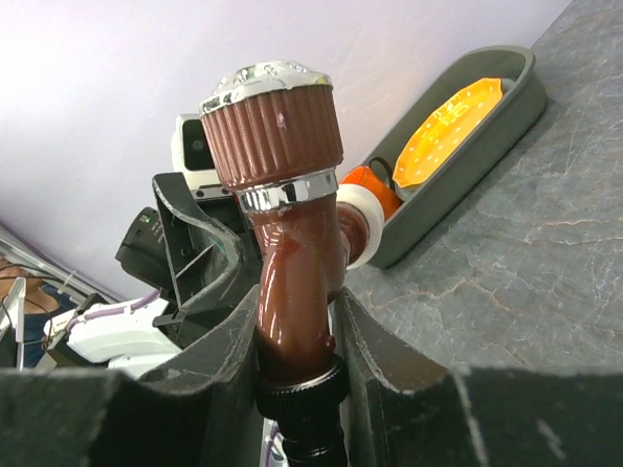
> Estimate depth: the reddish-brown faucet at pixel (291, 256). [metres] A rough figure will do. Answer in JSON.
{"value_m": 0.11}
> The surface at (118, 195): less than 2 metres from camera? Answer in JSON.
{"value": true}
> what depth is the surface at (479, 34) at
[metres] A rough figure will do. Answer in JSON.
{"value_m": 0.68}
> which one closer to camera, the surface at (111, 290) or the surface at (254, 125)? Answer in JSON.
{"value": "surface at (254, 125)"}
